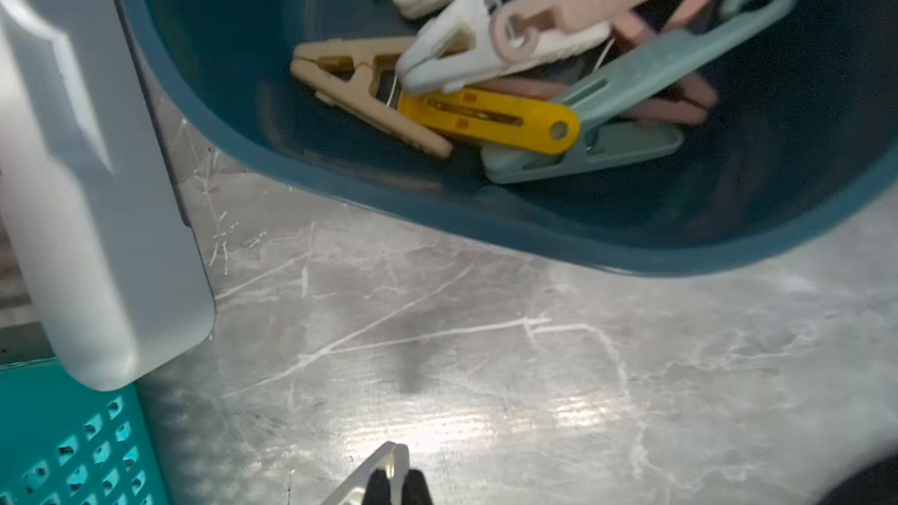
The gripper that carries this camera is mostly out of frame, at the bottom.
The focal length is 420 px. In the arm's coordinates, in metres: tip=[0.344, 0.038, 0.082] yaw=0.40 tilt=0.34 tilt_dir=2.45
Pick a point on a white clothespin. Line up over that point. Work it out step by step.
White clothespin: pixel (429, 70)
Spot straight below the gripper: (429, 364)
Gap right in the image: about 0.002 m
Gap up in the image: about 0.094 m
Image right, in the arm's axes = (cos(yaw), sin(yaw)) = (cos(0.40), sin(0.40)) = (0.921, 0.389)
Image up, in the arm's axes = (-sin(yaw), cos(yaw)) = (-0.389, 0.921)
Move = gap right * image right + gap up * image up = 0.002 * (0.921, 0.389) + 0.094 * (-0.389, 0.921) = (-0.035, 0.087) m
New position = tip + move = (0.344, 0.038) + (-0.035, 0.087) = (0.309, 0.125) m
Length of the move = sqrt((-0.035)^2 + 0.087^2) = 0.094 m
Lined up to begin with (within 0.02 m)? 0.094 >= 0.02, so no
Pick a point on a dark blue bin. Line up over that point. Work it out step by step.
Dark blue bin: pixel (841, 91)
Spot straight below the gripper: (429, 364)
Gap right in the image: about 0.087 m
Gap up in the image: about 0.083 m
Image right, in the arm's axes = (cos(yaw), sin(yaw)) = (cos(0.40), sin(0.40)) = (0.921, 0.389)
Image up, in the arm's axes = (-sin(yaw), cos(yaw)) = (-0.389, 0.921)
Move = gap right * image right + gap up * image up = 0.087 * (0.921, 0.389) + 0.083 * (-0.389, 0.921) = (0.048, 0.110) m
New position = tip + move = (0.344, 0.038) + (0.048, 0.110) = (0.392, 0.148) m
Length of the move = sqrt(0.048^2 + 0.110^2) = 0.120 m
Lined up to begin with (within 0.02 m)? 0.120 >= 0.02, so no
